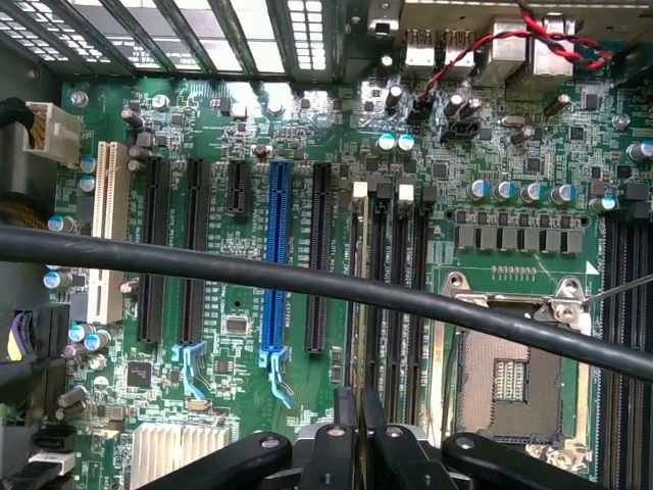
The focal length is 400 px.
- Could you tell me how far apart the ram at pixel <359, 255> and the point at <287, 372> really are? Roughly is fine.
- 68 millimetres
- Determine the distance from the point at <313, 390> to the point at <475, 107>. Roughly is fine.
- 157 millimetres
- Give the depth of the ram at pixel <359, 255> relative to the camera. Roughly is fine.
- 198 millimetres
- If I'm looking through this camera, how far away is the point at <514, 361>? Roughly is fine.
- 194 millimetres
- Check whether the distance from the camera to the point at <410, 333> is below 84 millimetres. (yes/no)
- no
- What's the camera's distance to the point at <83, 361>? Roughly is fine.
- 200 millimetres
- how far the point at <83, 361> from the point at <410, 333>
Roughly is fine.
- 164 millimetres
